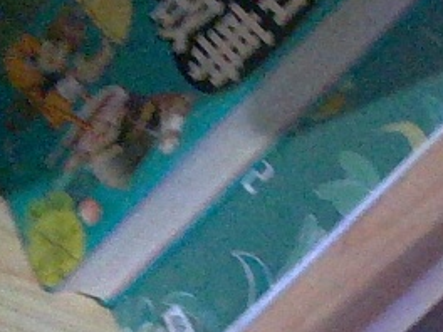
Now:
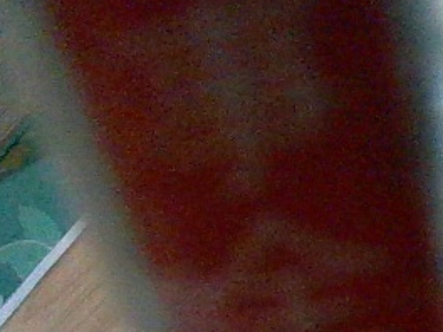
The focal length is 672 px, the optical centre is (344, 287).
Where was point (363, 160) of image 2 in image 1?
moved
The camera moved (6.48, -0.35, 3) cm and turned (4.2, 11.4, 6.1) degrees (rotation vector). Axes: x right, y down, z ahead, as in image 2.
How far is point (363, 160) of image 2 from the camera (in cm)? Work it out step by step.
Same point in image 1: it moved, so can't triangulate
Depth by eye ≈ 4.8 cm
